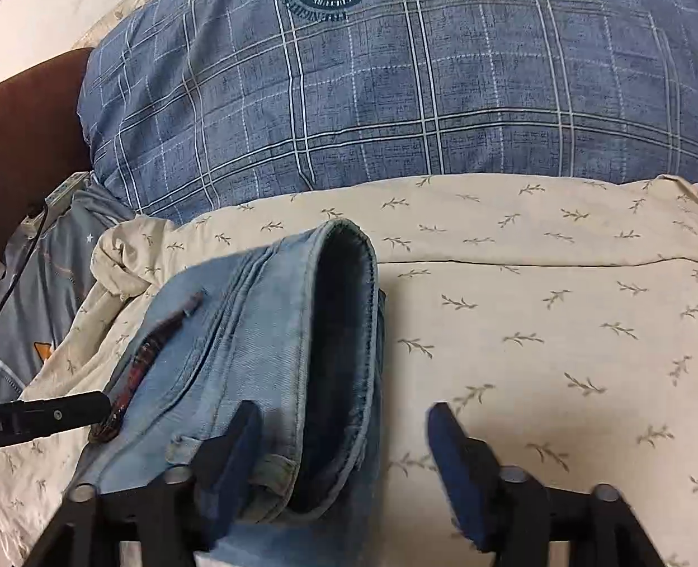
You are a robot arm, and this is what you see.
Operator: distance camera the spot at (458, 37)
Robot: The depth is 30.0 cm.
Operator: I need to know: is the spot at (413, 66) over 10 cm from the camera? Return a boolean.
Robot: True
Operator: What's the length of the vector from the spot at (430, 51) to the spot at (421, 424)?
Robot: I'd say 36.5 cm.
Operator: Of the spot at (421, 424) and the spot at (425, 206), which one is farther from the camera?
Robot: The spot at (425, 206) sits farther back.
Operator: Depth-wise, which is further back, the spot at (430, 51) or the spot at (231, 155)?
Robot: I'd go with the spot at (231, 155).
